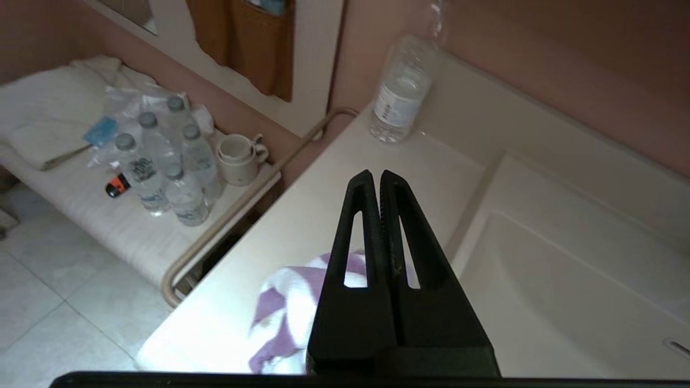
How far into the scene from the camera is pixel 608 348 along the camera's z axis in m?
0.448

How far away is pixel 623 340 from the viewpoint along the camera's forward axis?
441 millimetres

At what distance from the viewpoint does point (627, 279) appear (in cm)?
42.7

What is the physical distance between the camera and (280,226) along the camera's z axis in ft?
1.453

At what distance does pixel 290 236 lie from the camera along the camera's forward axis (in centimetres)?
43.9

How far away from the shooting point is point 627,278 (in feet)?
1.403

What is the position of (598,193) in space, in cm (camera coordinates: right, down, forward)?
(36.1, -0.8, 49.6)

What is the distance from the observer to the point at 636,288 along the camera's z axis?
42.2 centimetres

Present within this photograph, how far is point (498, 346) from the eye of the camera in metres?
0.443
